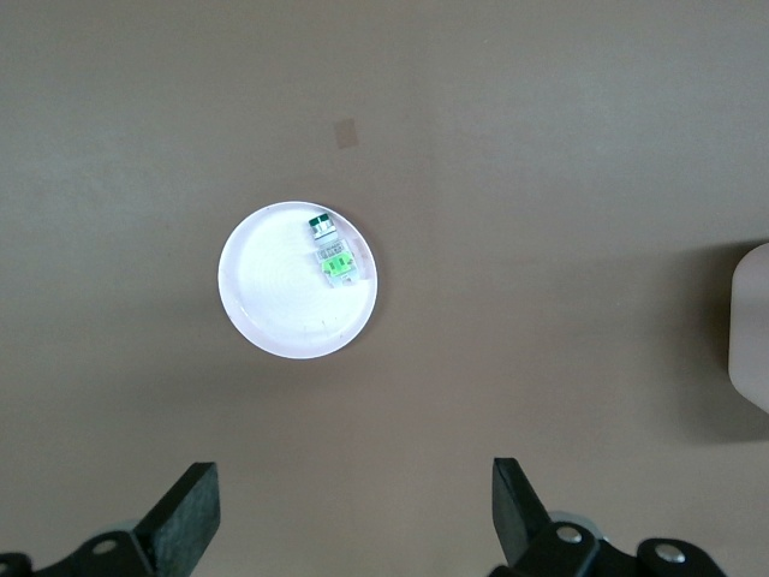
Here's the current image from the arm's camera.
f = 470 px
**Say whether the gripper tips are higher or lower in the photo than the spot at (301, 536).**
Higher.

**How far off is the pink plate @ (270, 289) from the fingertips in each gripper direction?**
13.1 cm left; 3.3 cm up; 39.7 cm forward.

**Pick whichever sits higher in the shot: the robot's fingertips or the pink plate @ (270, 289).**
The pink plate @ (270, 289).

